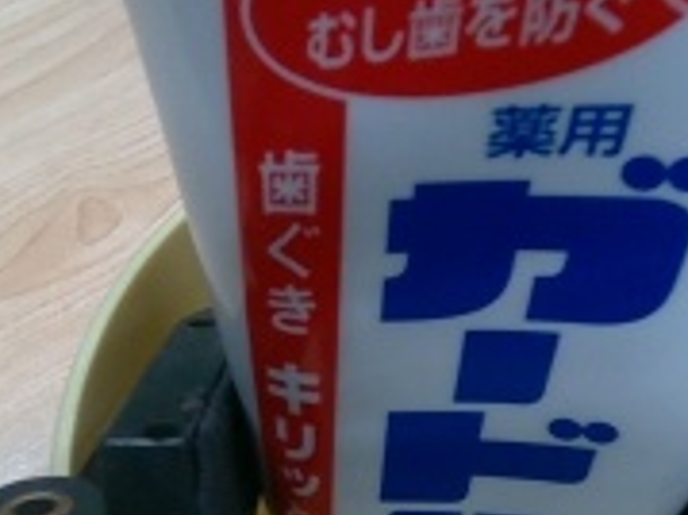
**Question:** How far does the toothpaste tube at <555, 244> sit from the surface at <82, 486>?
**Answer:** About 4.3 centimeters

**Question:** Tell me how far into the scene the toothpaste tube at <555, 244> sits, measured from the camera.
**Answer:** About 5.1 centimeters

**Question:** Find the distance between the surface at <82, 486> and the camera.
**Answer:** About 6.8 centimeters

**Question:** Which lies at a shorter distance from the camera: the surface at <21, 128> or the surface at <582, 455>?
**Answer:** The surface at <582, 455>

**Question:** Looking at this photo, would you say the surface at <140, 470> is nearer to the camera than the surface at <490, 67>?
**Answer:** No

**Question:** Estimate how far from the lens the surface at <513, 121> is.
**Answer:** About 4.6 centimeters

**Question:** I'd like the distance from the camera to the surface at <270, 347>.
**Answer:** About 6.2 centimeters

